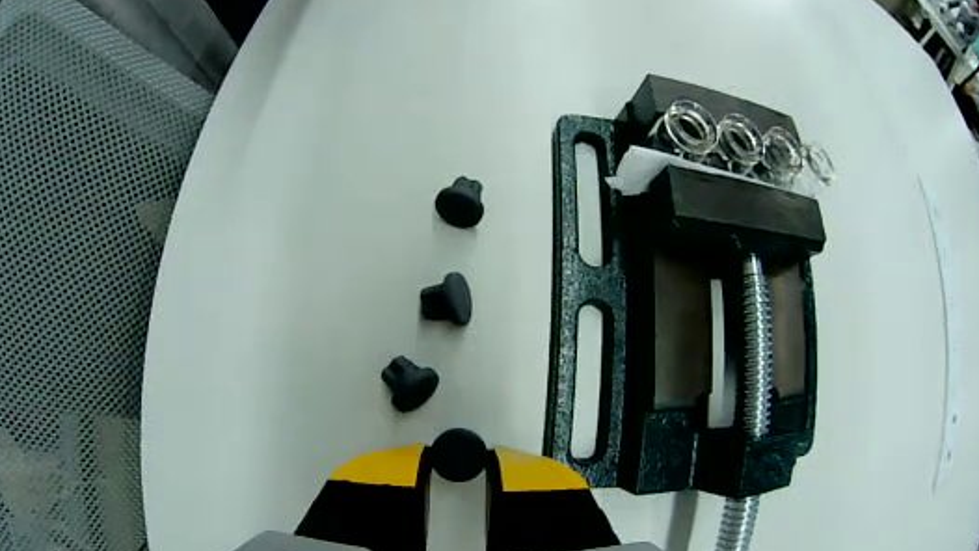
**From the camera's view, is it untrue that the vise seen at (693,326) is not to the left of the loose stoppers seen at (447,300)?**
no

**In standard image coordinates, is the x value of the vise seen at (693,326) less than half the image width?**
no

